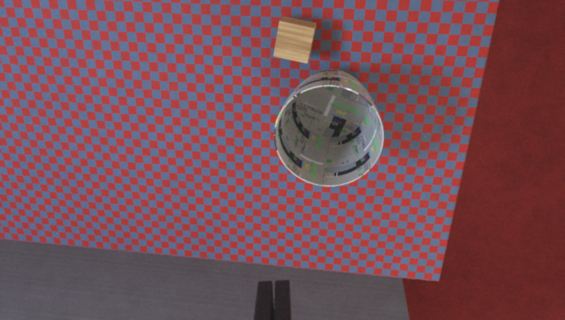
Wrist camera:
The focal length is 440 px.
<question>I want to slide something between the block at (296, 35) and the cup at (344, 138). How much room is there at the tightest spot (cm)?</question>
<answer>1.3</answer>
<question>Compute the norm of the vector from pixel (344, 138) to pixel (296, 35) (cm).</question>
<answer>12.8</answer>
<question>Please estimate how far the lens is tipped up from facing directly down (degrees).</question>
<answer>26</answer>
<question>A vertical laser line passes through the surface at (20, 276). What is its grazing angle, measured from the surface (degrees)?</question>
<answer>0</answer>
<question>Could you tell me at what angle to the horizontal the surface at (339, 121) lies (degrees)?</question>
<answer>0</answer>
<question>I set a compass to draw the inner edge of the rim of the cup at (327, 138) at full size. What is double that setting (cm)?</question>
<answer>9.6</answer>
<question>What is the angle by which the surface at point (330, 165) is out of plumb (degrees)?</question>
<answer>5</answer>
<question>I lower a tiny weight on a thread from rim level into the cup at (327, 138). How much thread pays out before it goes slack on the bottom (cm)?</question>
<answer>9.6</answer>
